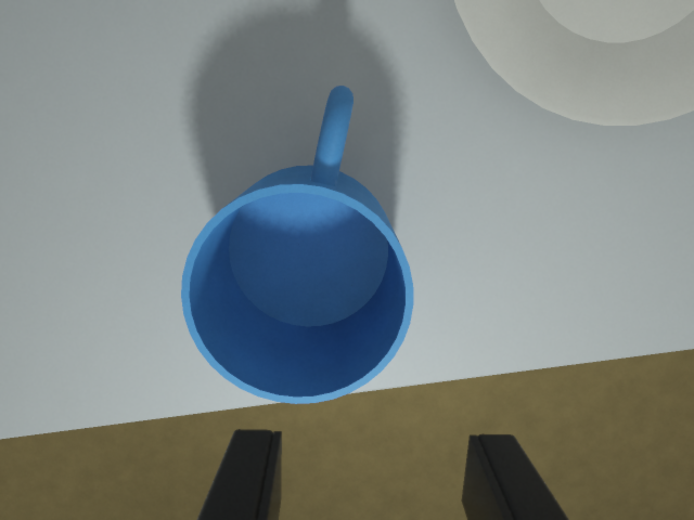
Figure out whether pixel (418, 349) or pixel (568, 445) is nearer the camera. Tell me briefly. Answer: Pixel (418, 349) is closest.
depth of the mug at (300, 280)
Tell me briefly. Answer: The mug at (300, 280) sits about 10.6 in away.
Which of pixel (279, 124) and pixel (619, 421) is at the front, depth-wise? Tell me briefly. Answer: Pixel (279, 124) is the nearer one.
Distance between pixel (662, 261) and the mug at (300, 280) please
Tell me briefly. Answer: It's about 7.4 in.
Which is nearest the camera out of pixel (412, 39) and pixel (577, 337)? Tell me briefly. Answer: Closer: pixel (412, 39)
